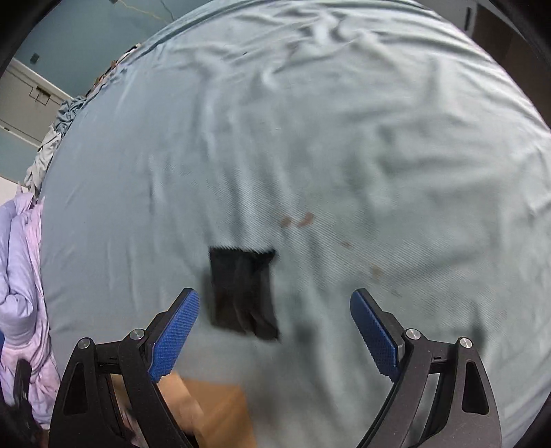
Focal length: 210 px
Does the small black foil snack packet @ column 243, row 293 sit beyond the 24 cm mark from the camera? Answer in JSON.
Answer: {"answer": false}
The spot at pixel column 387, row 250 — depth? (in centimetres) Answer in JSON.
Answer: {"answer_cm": 10.4}
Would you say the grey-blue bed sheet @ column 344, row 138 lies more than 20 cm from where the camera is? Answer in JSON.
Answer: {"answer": false}
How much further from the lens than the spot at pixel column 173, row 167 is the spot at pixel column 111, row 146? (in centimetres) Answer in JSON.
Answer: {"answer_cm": 8.0}
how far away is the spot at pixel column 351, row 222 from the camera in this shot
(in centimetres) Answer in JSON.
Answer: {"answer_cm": 11.3}
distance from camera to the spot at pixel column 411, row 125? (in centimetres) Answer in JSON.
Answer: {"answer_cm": 10.8}
